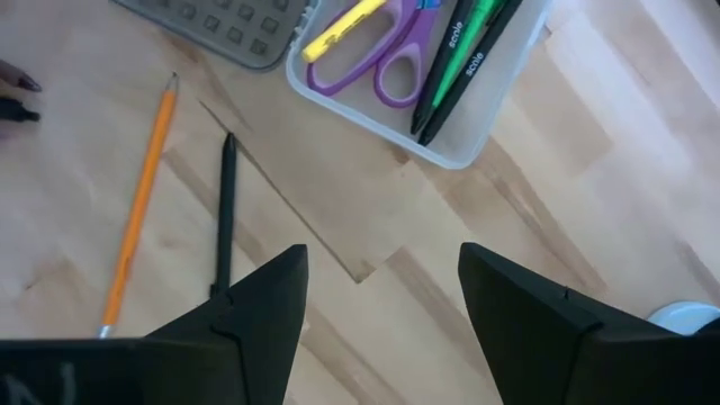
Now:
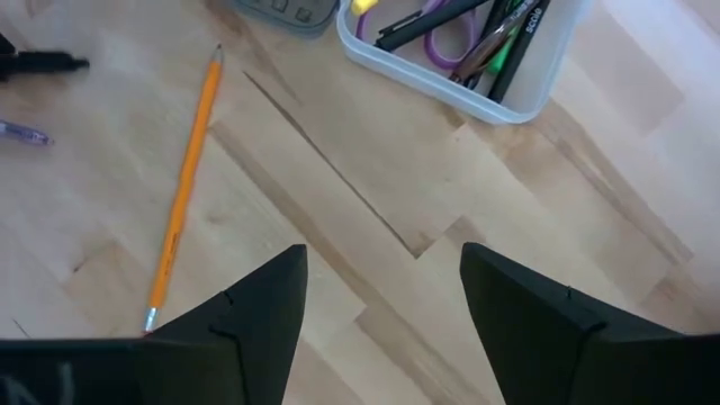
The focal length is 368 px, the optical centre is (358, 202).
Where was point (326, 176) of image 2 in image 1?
[276, 205]
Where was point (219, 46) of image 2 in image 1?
[175, 74]
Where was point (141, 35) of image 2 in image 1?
[94, 58]
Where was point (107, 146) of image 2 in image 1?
[60, 169]
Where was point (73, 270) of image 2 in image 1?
[25, 288]
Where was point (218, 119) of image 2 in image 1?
[172, 146]
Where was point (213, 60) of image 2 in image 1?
[167, 88]
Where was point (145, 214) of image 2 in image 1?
[99, 236]
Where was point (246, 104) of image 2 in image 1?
[200, 133]
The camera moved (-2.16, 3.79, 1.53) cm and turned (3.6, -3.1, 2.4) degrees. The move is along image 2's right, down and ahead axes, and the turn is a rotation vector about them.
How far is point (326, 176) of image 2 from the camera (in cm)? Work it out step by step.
Same point in image 1: (276, 205)
Lens distortion: small
Corrected for the turn = (276, 205) rotated by (-3.6, 3.1, -2.4) degrees = (297, 231)
Parallax in y = 231 - 176 = 55 px
Pixels from centre = 231 - 202 = 29 px
Depth = (focal length * move down - pixels from centre * move ahead) / parallax = (368 * 3.79 - 29 * 1.53) / 55 = (1394.72 - 44.37) / 55 = 1350.35 / 55 = 24.6 cm
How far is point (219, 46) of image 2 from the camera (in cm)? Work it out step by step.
Same point in image 1: (175, 74)
Lens distortion: small
Corrected for the turn = (175, 74) rotated by (-3.6, 3.1, -2.4) degrees = (198, 109)
Parallax in y = 109 - 46 = 63 px
Pixels from centre = 109 - 202 = -93 px
Depth = (focal length * move down - pixels from centre * move ahead) / parallax = (368 * 3.79 - (-93) * 1.53) / 63 = (1394.72 - (-142.29)) / 63 = 1537.01 / 63 = 24.4 cm
